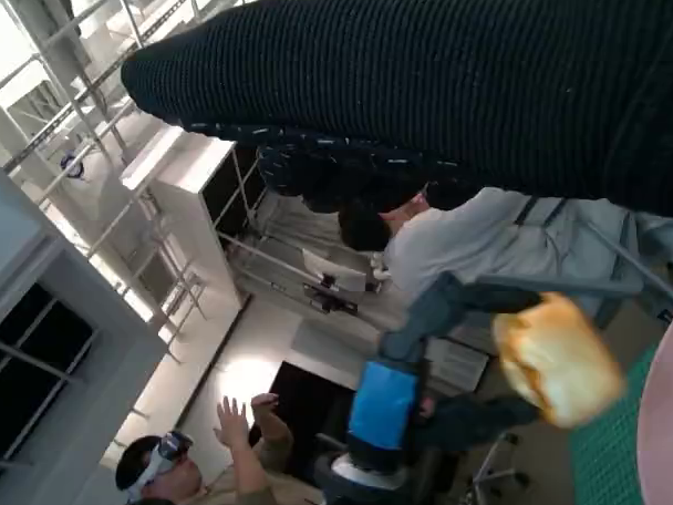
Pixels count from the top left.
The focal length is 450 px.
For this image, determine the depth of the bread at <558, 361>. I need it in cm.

~24.3 centimetres

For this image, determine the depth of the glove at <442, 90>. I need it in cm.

~8.5 centimetres

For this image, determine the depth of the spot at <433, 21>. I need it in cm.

~8.4 centimetres

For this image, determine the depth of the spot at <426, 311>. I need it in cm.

~29.7 centimetres

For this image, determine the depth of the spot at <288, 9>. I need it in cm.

~9.3 centimetres

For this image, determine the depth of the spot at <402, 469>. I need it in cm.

~30.6 centimetres

